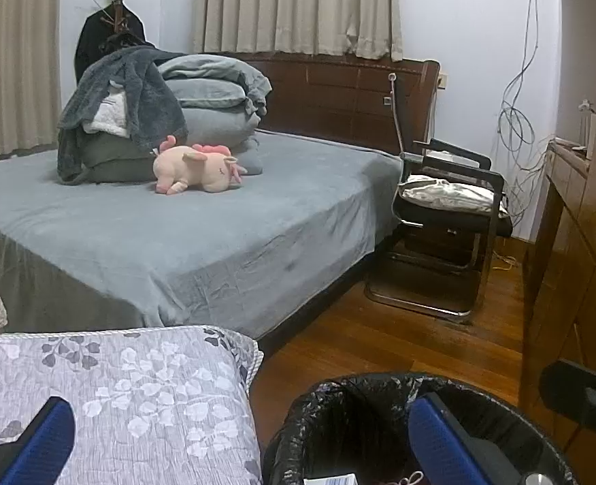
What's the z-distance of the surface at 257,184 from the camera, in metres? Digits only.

1.49

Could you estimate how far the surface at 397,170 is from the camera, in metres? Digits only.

2.06

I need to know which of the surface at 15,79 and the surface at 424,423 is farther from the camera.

surface at 15,79

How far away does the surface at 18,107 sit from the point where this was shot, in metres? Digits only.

2.15

